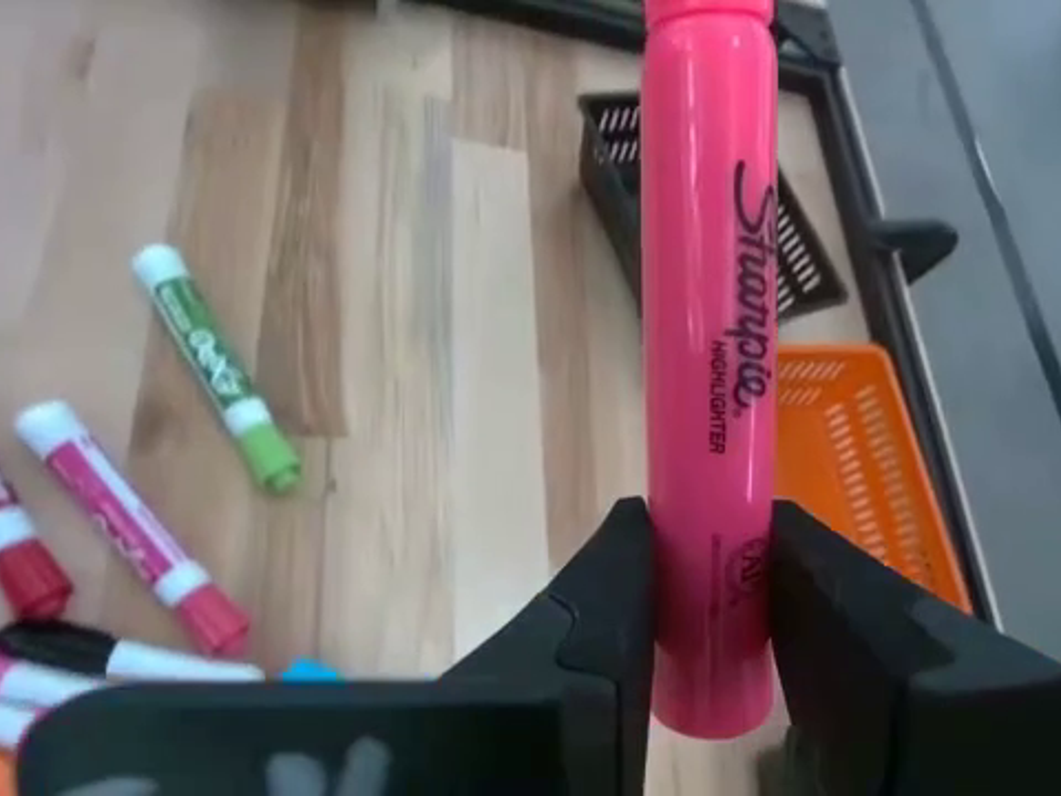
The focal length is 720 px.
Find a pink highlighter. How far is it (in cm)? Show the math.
Location: (708, 288)
Edge pixels: (646, 370), (774, 370)
Size in pixels = 774 − 646 = 128 px
Physical size ≈ 1.6 cm
Distance from the camera = focal length × physical size / size in pixels = 720 × 1.6 / 128 = 9.0 cm
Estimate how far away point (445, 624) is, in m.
0.31
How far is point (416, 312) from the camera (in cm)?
36.2
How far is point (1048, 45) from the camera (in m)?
2.67
